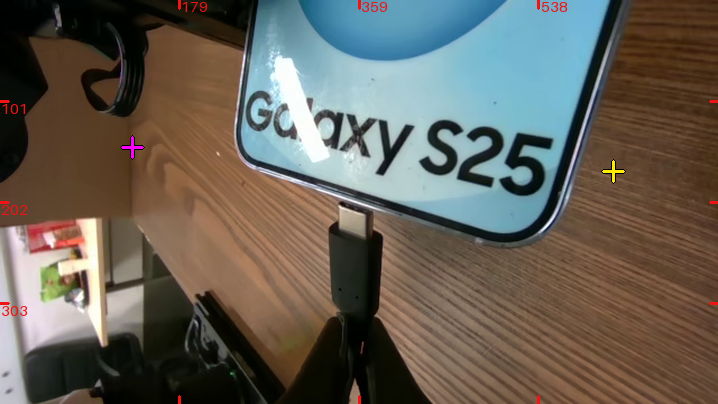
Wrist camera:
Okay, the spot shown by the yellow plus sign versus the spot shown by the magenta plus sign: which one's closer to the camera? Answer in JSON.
{"estimate": "spot shown by the yellow plus sign"}
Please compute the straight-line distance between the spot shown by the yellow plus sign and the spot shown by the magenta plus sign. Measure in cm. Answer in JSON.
{"estimate_cm": 79.4}
